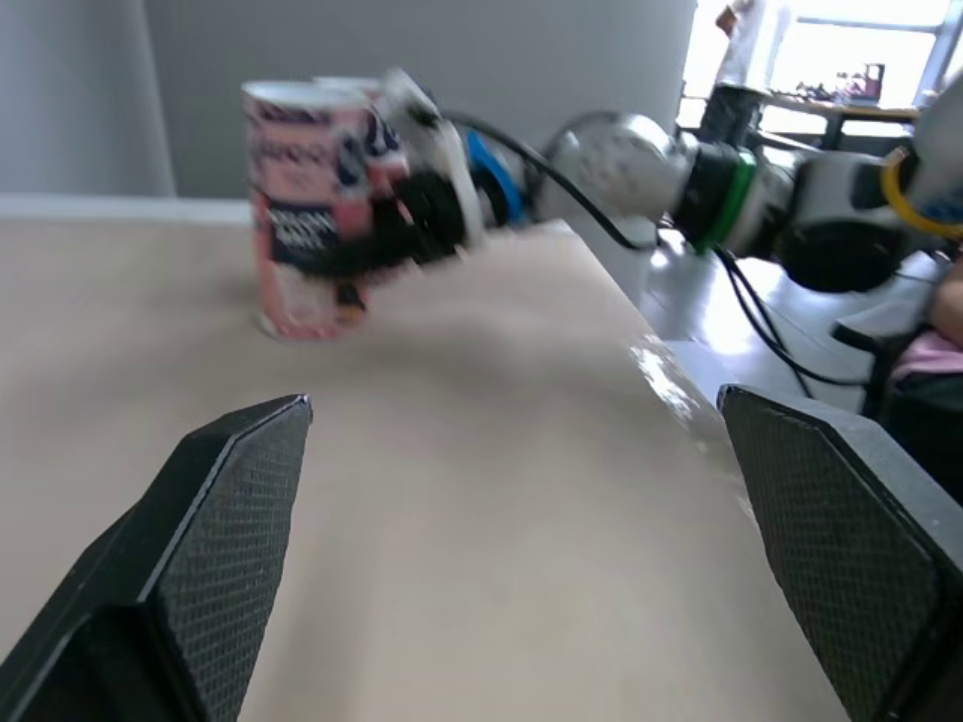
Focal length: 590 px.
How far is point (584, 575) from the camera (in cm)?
23.1
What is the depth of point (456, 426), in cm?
31.6
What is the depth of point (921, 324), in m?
1.012
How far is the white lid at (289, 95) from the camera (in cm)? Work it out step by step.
True span ≈ 6.3 cm
Endpoints: (249, 95), (364, 95)
Span in the image = 364 - 249 = 115 px
Distance = focal length * true span / span in the image = 590 * 6.3 / 115 = 32.3 cm
